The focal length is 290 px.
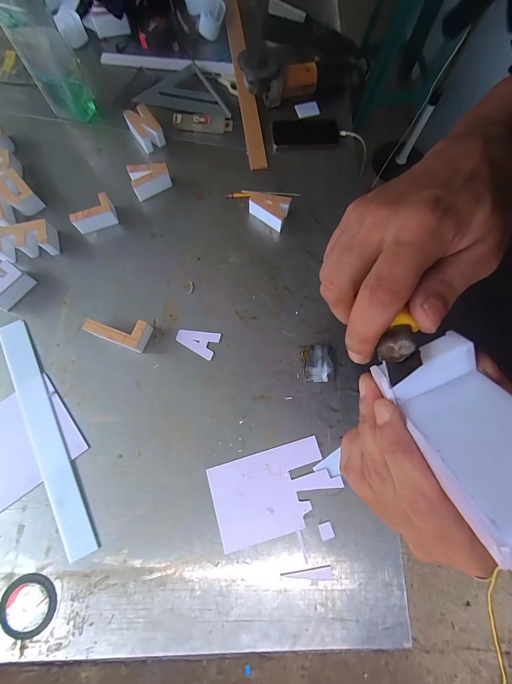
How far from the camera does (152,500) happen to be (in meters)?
0.52

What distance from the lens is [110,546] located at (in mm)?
510

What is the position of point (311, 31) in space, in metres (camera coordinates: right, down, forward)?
(0.146, -0.819, 0.778)

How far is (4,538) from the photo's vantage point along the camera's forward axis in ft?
1.68

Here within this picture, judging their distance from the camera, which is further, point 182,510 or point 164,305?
point 164,305

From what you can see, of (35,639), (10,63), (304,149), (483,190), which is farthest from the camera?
(10,63)

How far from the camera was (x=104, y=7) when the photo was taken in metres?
0.79

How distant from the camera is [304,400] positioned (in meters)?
0.57

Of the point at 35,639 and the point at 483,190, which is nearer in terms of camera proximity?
the point at 483,190

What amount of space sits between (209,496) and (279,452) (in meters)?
0.15

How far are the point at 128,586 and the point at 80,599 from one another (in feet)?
0.26

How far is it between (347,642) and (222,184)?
0.92 meters

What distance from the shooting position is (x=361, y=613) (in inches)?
19.46

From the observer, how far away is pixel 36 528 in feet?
1.70

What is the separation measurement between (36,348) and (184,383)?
0.31m

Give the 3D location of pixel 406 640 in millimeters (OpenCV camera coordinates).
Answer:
(248, 491, 486)

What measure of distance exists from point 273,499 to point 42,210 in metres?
0.79

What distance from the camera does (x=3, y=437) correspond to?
1.770ft

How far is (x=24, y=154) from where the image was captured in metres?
0.71

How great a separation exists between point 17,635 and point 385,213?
0.78 m

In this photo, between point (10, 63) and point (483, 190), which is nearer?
point (483, 190)

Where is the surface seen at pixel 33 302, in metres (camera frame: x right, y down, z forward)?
(-0.469, -0.084, 0.621)

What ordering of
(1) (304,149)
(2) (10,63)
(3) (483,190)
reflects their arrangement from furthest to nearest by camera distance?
(2) (10,63) > (1) (304,149) > (3) (483,190)
